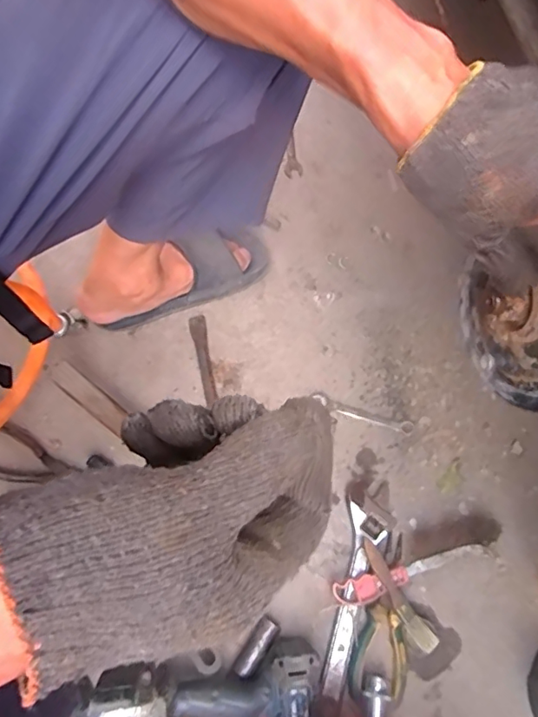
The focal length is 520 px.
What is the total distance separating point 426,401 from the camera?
0.73m

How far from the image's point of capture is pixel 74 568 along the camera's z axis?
152 mm

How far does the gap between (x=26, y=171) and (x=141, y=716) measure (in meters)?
0.53

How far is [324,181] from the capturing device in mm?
856

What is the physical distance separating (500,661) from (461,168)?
0.62 metres

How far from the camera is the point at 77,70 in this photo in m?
0.40

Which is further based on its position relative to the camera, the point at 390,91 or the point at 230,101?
the point at 230,101

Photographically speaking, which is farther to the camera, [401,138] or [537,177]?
[401,138]

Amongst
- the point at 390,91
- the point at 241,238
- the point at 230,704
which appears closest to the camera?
the point at 390,91

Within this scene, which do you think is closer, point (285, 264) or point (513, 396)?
point (513, 396)

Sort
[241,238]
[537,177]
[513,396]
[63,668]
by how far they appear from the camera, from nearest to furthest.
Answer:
[63,668], [537,177], [513,396], [241,238]

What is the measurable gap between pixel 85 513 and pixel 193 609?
4.7 cm

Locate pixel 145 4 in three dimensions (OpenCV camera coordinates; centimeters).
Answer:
(-9.0, -25.7, 37.6)

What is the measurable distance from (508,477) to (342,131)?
0.61 metres

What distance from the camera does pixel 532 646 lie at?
2.140ft

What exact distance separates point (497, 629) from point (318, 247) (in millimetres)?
580

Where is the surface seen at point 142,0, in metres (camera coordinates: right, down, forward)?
(-0.091, -0.259, 0.375)

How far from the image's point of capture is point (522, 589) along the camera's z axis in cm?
66.6

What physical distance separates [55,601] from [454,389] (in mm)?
678

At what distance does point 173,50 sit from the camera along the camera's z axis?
39.1cm

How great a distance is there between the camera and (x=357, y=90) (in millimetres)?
311

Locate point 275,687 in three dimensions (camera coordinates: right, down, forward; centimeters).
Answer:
(0.7, 35.5, 55.8)

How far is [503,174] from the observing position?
0.28m
